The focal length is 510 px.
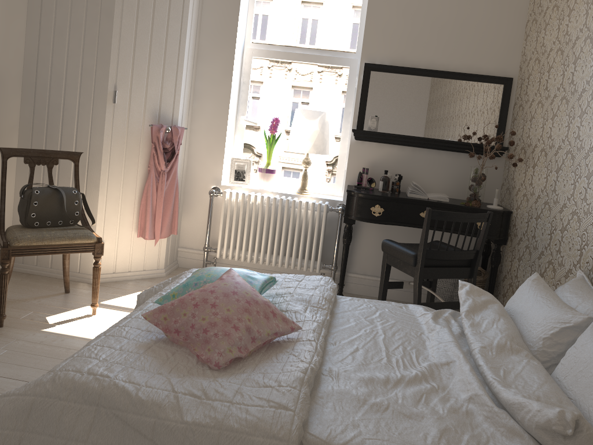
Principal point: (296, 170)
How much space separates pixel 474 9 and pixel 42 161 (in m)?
3.08

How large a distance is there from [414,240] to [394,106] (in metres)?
1.01

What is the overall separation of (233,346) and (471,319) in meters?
1.01

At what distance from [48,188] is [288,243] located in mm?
1669

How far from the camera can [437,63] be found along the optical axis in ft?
12.2

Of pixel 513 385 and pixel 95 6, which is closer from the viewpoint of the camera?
pixel 513 385

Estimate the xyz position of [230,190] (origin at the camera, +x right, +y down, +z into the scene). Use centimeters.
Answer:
(-51, 15, 392)

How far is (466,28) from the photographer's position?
3.67m

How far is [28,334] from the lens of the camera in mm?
2611

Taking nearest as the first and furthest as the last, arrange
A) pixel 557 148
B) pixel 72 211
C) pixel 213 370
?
pixel 213 370 → pixel 557 148 → pixel 72 211

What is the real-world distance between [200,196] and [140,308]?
7.17ft

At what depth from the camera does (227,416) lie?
122cm

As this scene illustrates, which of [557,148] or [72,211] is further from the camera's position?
[72,211]

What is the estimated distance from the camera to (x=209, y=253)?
4008 mm

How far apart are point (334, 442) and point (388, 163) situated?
9.02 ft

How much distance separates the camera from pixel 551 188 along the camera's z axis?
9.10 feet

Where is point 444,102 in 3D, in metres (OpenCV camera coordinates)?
(1.08, -0.50, 3.72)

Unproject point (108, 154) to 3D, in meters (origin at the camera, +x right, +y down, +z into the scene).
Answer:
(-1.26, -0.11, 3.42)

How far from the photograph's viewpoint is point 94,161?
11.2ft

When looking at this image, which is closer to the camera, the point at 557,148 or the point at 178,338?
the point at 178,338

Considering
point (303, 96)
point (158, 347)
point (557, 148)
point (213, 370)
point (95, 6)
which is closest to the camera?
point (213, 370)

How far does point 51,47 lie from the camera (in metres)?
3.39

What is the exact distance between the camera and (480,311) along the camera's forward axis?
2.04 m
